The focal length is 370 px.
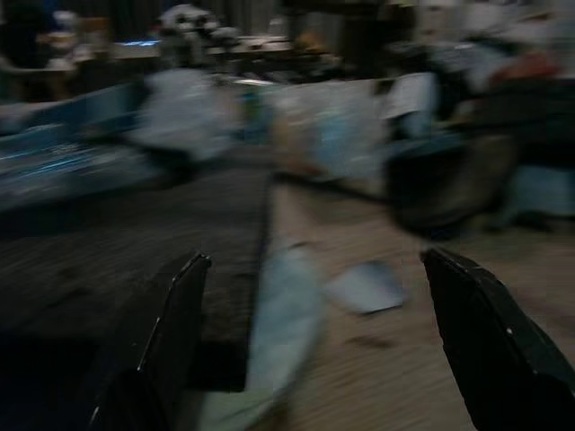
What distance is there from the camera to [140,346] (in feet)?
0.22

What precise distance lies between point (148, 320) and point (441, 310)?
0.07 metres

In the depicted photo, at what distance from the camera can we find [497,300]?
0.08 metres

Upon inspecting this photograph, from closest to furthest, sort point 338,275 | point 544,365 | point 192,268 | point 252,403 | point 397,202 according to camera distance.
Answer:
point 544,365, point 192,268, point 252,403, point 338,275, point 397,202

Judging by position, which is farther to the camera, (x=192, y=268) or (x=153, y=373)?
(x=192, y=268)

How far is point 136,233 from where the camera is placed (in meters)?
0.15

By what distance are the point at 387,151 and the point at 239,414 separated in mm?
215

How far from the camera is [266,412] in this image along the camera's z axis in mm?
133

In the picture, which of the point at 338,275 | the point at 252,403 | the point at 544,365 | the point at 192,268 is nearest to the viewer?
the point at 544,365

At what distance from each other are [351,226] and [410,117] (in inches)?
4.57

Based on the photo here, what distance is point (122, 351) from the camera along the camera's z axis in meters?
0.07

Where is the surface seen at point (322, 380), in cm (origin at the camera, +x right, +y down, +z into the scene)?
(1.2, 6.7, 14.8)

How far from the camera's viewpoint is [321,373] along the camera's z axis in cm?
15.0

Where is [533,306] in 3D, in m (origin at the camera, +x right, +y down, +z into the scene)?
(0.127, 0.050, 0.194)

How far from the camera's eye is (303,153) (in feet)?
0.97

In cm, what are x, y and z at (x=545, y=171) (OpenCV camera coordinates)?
(17.6, -2.8, 25.7)

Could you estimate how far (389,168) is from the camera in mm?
279

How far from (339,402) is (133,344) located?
9.9 cm

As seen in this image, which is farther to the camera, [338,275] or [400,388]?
[338,275]

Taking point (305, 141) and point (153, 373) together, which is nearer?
point (153, 373)

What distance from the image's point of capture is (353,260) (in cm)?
22.1

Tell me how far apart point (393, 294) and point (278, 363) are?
81 millimetres

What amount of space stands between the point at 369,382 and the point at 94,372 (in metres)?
0.11
